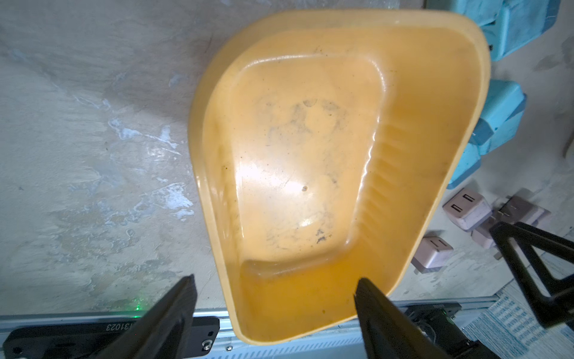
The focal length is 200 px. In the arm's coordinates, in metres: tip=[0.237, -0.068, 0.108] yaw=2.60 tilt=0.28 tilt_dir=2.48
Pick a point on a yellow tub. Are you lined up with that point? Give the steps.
Yellow tub: at (339, 100)
Where the gripper would land: (250, 184)
Offset right in the image: about 0.075 m
Offset up in the image: about 0.062 m
Image right, in the arm's axes = (cos(yaw), sin(yaw)) = (cos(2.60), sin(2.60)) = (-0.857, 0.516)
Image up, in the arm's axes = (-sin(yaw), cos(yaw)) = (-0.516, -0.857)
Move = offset right * image right + offset up * image up = 0.075 * (-0.857, 0.516) + 0.062 * (-0.516, -0.857) = (-0.096, -0.014) m
New position = tip + move = (0.237, -0.068) + (-0.096, -0.014) = (0.141, -0.082) m
Length of the move = sqrt((-0.096)^2 + (-0.014)^2) = 0.097 m
Lined up (within 0.02 m)? 0.097 >= 0.02, so no
